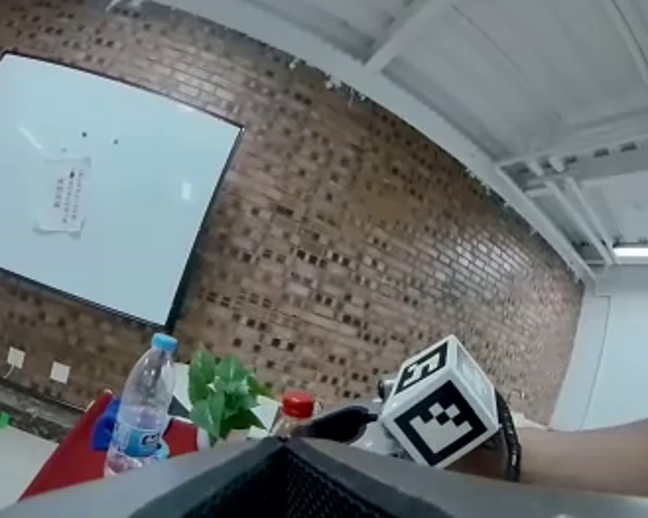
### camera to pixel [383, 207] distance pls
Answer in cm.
about 184.2 centimetres

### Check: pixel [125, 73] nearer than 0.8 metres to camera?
no

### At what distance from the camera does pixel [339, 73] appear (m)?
about 1.778 metres

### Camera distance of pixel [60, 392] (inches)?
about 40.7 inches

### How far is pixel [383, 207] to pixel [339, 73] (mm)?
about 896 millimetres

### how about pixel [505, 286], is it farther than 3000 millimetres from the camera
no

